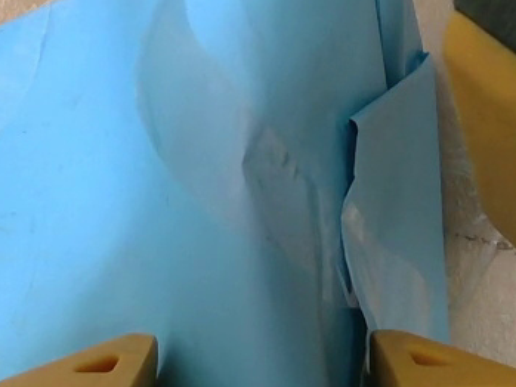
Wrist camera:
**How far forward, along the gripper's axis, is the paper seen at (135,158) from the tips of the jaws? Use a full sentence.**
The remaining forward travel before the fingers are even with the paper is 28 millimetres.

**From the wrist cam's point of view, where is the paper relative to the gripper's aim, horizontally and vertically? Use a full sentence.**
Lining up the fingers on the paper means moving them 24 millimetres to the left and 22 millimetres up.

